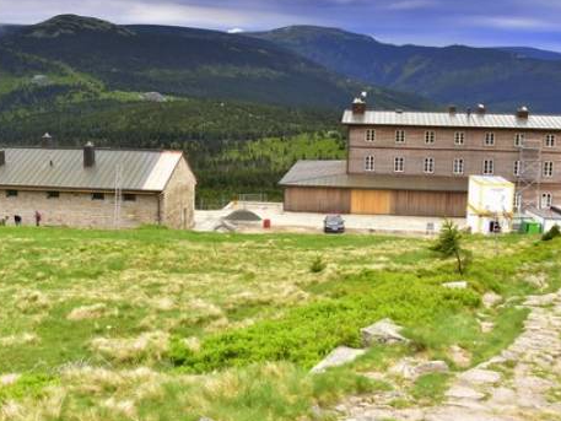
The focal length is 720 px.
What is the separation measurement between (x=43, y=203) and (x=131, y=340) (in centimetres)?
4821

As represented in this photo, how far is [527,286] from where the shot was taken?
72.8ft

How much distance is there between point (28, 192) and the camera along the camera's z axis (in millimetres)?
62531

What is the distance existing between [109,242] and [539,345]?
100 ft

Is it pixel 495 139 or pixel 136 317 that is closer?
pixel 136 317

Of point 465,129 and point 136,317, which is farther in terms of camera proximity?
point 465,129

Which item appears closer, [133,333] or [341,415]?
[341,415]

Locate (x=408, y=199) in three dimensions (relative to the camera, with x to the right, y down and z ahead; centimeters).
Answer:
(1376, -119, 7895)

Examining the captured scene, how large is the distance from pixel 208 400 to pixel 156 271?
22439 mm

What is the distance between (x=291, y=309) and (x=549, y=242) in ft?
72.9

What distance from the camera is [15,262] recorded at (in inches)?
1321

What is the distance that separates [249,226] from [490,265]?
48.3 m

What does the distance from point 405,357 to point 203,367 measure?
391 centimetres

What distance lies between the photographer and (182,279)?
97.5ft

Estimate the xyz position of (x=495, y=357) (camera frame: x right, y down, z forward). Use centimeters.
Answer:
(381, 262, 1309)

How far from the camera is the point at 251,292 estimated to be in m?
24.5

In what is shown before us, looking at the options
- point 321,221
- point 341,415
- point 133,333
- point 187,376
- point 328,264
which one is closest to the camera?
point 341,415

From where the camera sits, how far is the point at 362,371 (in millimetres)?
11862

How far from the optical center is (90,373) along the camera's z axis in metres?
12.8

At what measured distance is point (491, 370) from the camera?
12273 mm

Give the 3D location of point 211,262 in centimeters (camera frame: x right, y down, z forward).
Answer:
(-333, 249, 3460)

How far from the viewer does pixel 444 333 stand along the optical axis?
14438 mm

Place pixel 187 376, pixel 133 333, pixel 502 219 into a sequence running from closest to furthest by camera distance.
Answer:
pixel 187 376, pixel 133 333, pixel 502 219
